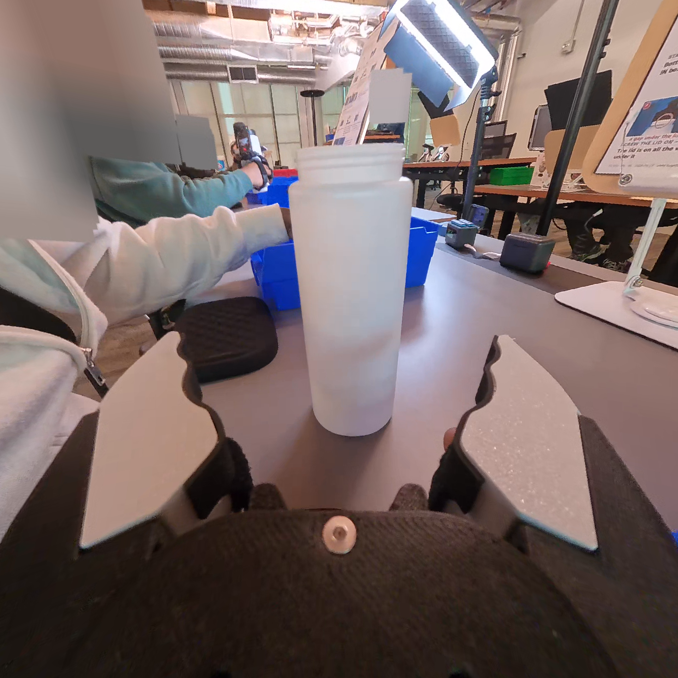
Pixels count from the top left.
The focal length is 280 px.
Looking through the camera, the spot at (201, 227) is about 41.0 centimeters away.
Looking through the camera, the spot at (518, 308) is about 41.6 centimeters away.
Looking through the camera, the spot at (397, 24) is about 82.0 centimeters away.
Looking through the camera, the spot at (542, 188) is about 178.7 centimeters away.
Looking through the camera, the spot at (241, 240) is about 42.2 centimeters away.
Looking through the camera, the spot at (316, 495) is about 19.5 centimeters away.
